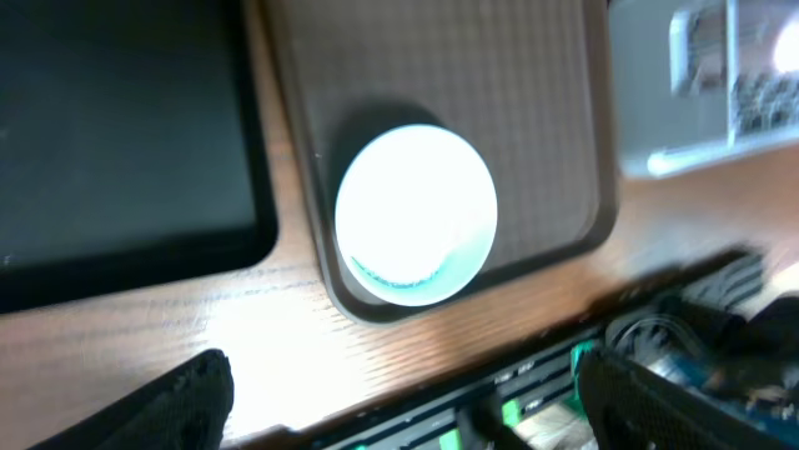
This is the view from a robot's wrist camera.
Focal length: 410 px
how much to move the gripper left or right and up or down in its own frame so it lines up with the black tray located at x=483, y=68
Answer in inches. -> 2.6 inches right and 1.6 inches up
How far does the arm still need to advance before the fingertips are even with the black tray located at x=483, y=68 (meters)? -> 0.287 meters
